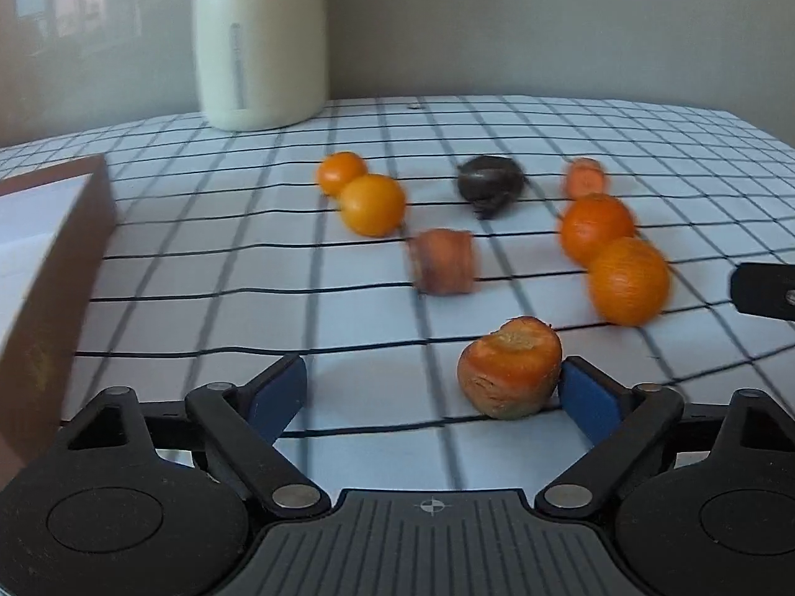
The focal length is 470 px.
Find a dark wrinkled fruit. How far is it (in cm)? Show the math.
Position in the image: (489, 182)
Endpoints: (465, 199), (516, 162)
Size in the image = sqrt((516 - 465)**2 + (199 - 162)**2) = 63 px
Physical size ~ 3.7 cm
Distance from the camera = focal length * physical size / size in the image = 470 * 3.7 / 63 = 27.6 cm
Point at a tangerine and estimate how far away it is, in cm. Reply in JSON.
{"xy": [593, 221], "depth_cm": 21.5}
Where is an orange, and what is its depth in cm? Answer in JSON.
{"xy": [627, 271], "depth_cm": 18.0}
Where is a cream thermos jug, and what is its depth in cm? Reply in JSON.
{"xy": [259, 5], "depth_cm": 34.5}
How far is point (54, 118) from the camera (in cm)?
45.3
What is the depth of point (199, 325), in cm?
18.5
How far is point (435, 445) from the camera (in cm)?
14.3
